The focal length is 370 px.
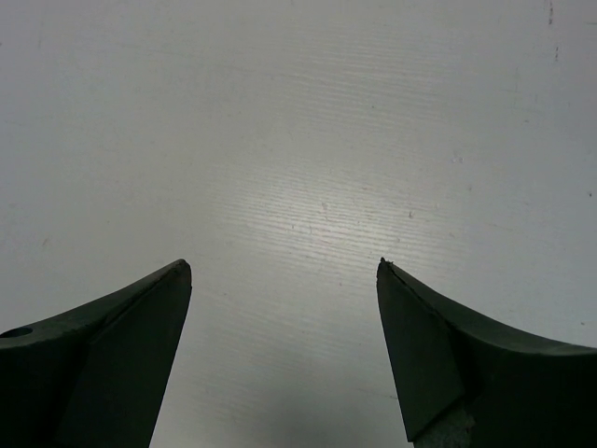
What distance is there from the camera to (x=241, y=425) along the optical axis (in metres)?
0.255

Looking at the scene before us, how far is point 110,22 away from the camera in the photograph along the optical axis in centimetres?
33.8

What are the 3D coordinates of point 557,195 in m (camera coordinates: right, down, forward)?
(0.186, -0.025, 0.260)

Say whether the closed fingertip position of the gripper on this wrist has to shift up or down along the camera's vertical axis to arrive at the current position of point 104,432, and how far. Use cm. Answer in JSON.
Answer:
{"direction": "down", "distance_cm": 3.1}

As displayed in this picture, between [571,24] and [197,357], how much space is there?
38.6 centimetres

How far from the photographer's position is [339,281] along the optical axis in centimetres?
26.7

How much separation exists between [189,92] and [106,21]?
119mm

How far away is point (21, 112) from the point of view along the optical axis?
33.0 centimetres

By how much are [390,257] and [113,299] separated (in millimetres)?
203

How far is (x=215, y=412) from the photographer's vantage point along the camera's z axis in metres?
0.259

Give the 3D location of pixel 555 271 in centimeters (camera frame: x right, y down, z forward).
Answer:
(17.8, 2.9, 25.0)

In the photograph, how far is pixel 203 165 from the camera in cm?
29.8

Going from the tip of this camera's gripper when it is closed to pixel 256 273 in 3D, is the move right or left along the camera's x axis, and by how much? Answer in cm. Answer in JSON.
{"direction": "left", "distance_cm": 2.5}

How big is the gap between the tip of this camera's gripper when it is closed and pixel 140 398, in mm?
68

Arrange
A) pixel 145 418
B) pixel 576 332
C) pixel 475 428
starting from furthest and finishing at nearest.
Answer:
pixel 576 332 > pixel 145 418 > pixel 475 428

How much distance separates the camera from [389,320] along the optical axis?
0.423 feet

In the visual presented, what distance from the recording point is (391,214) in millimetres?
272

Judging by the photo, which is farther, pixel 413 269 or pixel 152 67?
pixel 152 67

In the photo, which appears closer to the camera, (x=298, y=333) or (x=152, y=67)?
(x=298, y=333)

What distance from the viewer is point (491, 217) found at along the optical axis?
26.3 centimetres

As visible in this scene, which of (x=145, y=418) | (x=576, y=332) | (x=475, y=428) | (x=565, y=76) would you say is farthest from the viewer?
(x=565, y=76)

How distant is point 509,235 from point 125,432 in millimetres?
260

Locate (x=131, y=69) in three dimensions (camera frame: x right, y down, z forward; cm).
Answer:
(-15.0, -14.4, 32.5)

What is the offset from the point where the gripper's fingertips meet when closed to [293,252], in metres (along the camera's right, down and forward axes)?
(0.002, 0.001, 0.126)

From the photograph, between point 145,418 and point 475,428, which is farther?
point 145,418

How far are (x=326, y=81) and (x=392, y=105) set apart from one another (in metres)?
0.058

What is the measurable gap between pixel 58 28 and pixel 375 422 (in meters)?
0.439
